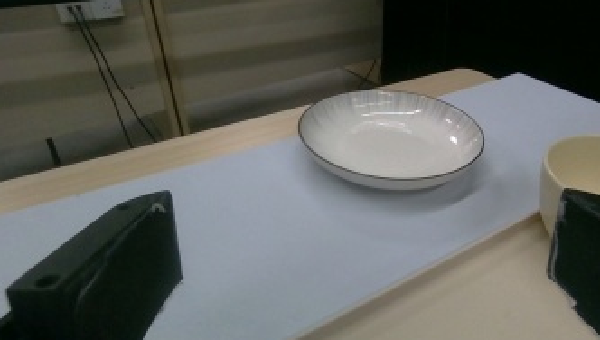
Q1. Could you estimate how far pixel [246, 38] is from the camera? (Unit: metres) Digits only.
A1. 1.491

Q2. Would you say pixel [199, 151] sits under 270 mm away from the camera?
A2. No

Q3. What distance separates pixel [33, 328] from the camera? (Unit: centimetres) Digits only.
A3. 5.7

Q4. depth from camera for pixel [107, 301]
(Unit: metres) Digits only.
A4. 0.065

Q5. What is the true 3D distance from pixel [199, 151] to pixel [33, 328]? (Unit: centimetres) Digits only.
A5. 41.3

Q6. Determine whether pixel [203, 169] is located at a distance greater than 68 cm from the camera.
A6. No

